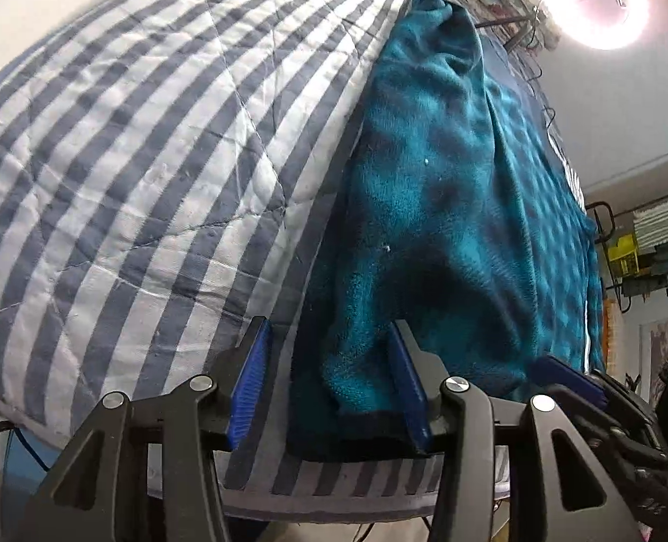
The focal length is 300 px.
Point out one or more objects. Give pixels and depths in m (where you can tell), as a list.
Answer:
- grey-and-white striped quilt [129, 160]: 0.098 m
- wire rack [662, 243]

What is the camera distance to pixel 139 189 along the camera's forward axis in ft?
0.326

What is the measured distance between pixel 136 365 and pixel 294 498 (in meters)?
0.091

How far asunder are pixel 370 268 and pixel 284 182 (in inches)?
2.30

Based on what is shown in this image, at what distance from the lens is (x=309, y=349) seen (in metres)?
0.124

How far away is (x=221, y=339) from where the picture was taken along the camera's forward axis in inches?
4.34

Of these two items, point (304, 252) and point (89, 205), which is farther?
point (304, 252)

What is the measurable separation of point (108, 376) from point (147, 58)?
149mm

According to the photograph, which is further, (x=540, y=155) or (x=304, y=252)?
(x=540, y=155)

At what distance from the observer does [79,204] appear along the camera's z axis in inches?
3.30

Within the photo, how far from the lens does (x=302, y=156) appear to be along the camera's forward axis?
0.483ft

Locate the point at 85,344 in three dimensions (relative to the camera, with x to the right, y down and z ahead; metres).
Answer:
(-0.088, 0.028, 0.079)

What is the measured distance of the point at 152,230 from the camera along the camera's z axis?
0.101 m

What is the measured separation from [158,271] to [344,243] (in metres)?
0.076

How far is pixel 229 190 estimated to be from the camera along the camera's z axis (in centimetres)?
12.2

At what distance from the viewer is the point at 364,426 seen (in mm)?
104

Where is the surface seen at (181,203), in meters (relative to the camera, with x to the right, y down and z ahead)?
(-0.061, -0.027, 0.109)

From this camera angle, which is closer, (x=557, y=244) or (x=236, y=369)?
(x=236, y=369)
